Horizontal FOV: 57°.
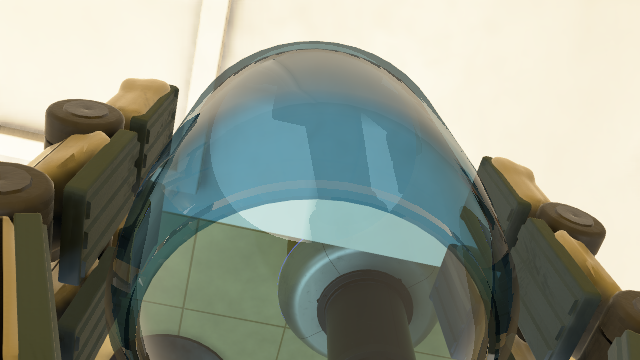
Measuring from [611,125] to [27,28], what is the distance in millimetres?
483

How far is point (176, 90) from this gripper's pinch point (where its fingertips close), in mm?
49

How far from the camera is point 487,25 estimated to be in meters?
0.460

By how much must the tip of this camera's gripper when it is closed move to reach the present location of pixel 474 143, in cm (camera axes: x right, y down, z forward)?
(13.4, -4.3, 35.4)

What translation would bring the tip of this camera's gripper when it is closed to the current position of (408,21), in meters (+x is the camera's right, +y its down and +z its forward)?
(0.071, -0.136, 0.310)

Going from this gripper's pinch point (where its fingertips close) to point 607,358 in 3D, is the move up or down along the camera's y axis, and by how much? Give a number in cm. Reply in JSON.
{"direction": "down", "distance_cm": 1.8}

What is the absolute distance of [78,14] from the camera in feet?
1.490

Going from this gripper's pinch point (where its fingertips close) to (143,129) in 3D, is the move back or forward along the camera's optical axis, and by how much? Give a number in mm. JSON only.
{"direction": "back", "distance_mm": 24}

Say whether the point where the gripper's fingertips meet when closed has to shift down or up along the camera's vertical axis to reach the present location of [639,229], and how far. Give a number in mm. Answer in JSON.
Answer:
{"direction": "down", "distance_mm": 34}

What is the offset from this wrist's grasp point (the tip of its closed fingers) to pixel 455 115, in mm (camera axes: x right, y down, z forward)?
(115, -66, 343)

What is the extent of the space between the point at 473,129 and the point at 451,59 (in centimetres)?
6.5

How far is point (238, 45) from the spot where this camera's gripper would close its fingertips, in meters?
0.344

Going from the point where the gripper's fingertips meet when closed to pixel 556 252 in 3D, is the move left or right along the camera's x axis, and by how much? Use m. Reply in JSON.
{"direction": "right", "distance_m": 0.047}

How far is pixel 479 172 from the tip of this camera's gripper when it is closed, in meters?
0.046

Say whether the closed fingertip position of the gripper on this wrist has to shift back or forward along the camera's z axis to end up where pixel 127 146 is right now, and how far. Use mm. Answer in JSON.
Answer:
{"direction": "back", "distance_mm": 37}

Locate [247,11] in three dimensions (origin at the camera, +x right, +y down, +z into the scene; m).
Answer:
(-0.056, -0.131, 0.454)

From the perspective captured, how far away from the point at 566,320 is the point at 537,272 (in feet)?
0.048

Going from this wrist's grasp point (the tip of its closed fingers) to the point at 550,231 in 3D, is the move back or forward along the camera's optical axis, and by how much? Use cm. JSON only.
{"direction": "back", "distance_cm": 2.7}

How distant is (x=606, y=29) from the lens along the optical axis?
18.20 inches

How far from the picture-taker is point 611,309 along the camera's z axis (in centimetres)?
10.0
